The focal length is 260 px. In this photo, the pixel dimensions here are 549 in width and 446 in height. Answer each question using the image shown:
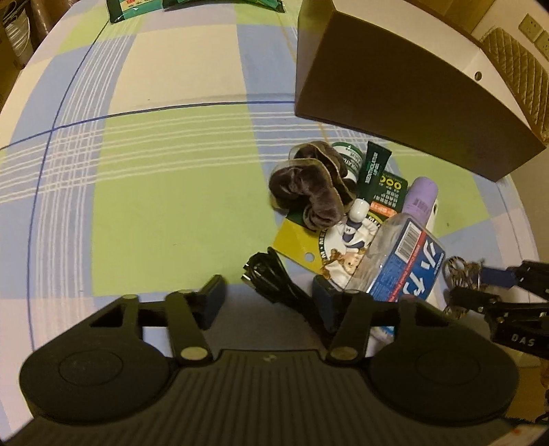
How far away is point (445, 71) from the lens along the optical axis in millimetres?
140

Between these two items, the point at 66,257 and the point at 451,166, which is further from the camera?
the point at 451,166

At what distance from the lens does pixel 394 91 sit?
17.6cm

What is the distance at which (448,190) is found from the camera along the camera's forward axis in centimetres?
23.2

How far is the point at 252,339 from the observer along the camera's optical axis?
0.154 metres

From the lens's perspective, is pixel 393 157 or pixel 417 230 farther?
pixel 393 157

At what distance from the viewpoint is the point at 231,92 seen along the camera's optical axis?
221 mm

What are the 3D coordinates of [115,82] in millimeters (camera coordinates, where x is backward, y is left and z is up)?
(-203, 163, 144)

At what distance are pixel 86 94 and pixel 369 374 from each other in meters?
0.309

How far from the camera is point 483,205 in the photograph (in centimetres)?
23.9

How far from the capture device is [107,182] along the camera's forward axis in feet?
0.558

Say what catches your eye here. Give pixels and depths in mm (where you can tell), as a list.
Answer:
- black cable (275,279)
- dark green tube (373,172): 187 mm
- brown box (405,93): 175 mm
- quilted chair (517,65)
- brown scrunchie (308,184): 146 mm

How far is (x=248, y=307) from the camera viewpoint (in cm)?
16.1

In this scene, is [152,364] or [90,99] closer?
[152,364]

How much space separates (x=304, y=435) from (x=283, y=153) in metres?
0.198

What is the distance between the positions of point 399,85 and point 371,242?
0.130m

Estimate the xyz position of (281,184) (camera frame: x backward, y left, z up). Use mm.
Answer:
(-158, -6, 22)

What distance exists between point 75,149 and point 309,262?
8.64 inches
